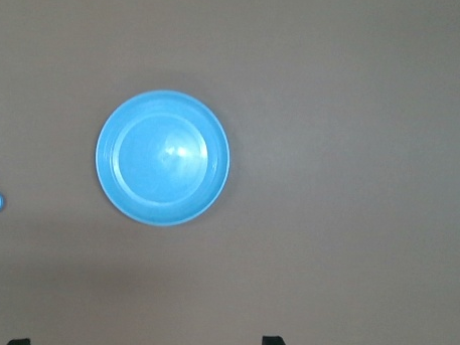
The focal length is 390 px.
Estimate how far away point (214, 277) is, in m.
0.609
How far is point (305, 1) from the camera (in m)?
0.582
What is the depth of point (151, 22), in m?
0.587
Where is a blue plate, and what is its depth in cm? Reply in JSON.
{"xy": [162, 147], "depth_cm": 59.3}
